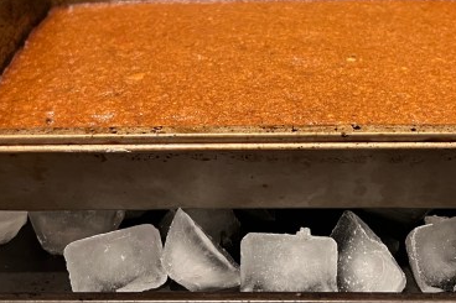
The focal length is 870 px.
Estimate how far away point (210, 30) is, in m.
0.48
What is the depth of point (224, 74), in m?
0.44
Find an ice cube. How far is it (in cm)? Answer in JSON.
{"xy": [117, 261], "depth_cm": 38.6}
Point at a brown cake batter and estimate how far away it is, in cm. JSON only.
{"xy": [290, 67], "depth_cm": 44.8}
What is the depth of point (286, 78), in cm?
43.8
